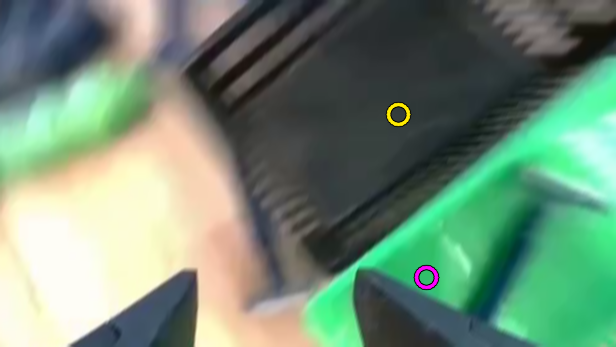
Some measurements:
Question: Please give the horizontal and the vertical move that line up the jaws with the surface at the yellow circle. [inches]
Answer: right: 2.6, up: 1.5

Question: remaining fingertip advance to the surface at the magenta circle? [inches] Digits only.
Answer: 3.4

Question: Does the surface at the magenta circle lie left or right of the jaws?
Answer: right

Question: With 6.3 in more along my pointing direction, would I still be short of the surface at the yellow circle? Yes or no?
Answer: no

